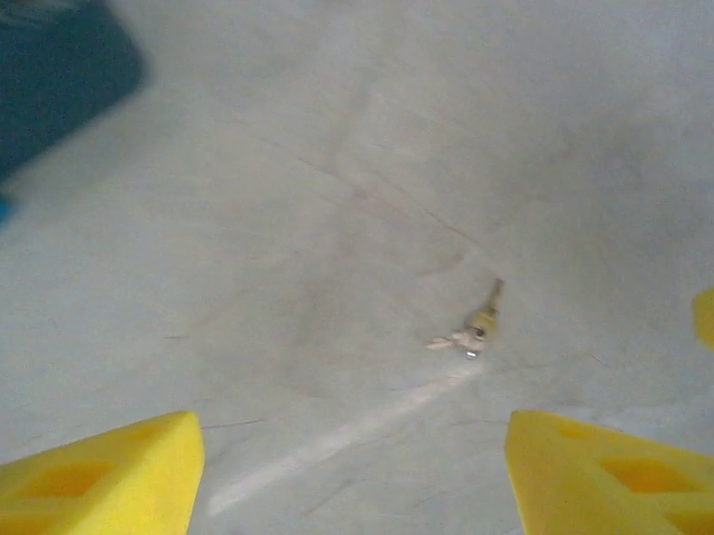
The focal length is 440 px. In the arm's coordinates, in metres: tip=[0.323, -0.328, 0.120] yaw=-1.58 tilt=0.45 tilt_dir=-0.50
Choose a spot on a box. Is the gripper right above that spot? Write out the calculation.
Box: at (56, 73)
Spot straight below the gripper: (300, 337)
Gap right in the image ~ -0.089 m
Gap up in the image ~ 0.104 m
Image right, in the arm's axes = (cos(yaw), sin(yaw)) = (cos(-1.58), sin(-1.58)) = (-0.009, -1.000)
Image up, in the arm's axes = (-sin(yaw), cos(yaw)) = (1.000, -0.009)
Move = gap right * image right + gap up * image up = -0.089 * (-0.009, -1.000) + 0.104 * (1.000, -0.009) = (0.105, 0.088) m
Target = tip + move = (0.323, -0.328) + (0.105, 0.088) = (0.428, -0.240) m
Length of the move = sqrt(0.105**2 + 0.088**2) = 0.137 m
Lined up (within 0.02 m)? 0.137 >= 0.02, so no
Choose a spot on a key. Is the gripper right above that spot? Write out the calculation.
Key: at (474, 326)
Spot straight below the gripper: (300, 337)
Gap right in the image ~ 0.082 m
Gap up in the image ~ 0.002 m
Image right, in the arm's axes = (cos(yaw), sin(yaw)) = (cos(-1.58), sin(-1.58)) = (-0.009, -1.000)
Image up, in the arm's axes = (-sin(yaw), cos(yaw)) = (1.000, -0.009)
Move = gap right * image right + gap up * image up = 0.082 * (-0.009, -1.000) + 0.002 * (1.000, -0.009) = (0.001, -0.082) m
Target = tip + move = (0.323, -0.328) + (0.001, -0.082) = (0.324, -0.410) m
Length of the move = sqrt(0.001**2 + (-0.082)**2) = 0.082 m
Lined up (within 0.02 m)? 0.082 >= 0.02, so no
